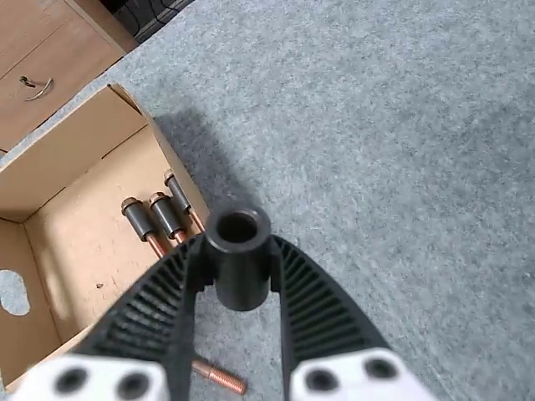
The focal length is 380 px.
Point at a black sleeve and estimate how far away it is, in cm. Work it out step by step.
Location: (240, 280)
Edges: (209, 259), (272, 259)
Apparent size = 272 - 209 = 63 px
Actual size ≈ 2.0 cm
Depth = focal length × actual size / apparent size = 380 × 2.0 / 63 = 12.1 cm
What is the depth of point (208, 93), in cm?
37.1
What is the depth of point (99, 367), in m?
0.08
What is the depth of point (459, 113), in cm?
28.5
